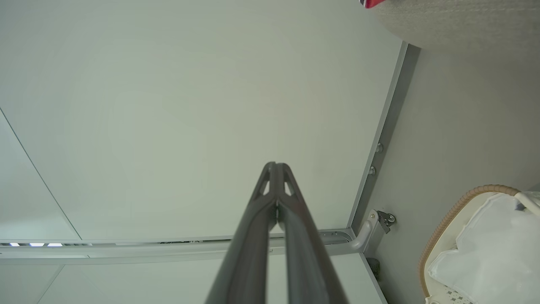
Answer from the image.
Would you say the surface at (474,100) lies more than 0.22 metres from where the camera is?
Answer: Yes
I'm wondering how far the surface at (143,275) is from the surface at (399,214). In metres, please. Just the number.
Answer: 0.909
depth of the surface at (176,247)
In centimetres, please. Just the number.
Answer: 78.8
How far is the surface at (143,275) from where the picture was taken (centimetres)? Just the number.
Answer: 69.6
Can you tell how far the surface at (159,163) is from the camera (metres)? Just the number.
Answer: 0.692
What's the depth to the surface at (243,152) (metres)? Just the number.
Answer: 0.706
